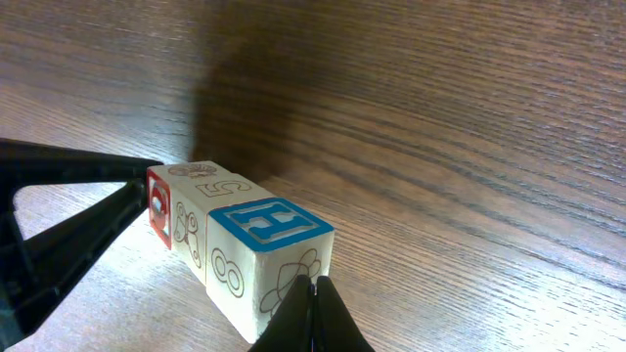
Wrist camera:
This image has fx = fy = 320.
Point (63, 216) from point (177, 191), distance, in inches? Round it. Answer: ~6 inches
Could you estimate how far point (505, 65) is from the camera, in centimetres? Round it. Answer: ~11 centimetres
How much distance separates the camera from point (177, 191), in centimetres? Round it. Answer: ~12 centimetres
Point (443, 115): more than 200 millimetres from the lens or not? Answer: No
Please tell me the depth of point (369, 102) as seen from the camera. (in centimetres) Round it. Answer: ~13 centimetres
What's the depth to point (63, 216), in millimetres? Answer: ~210 millimetres
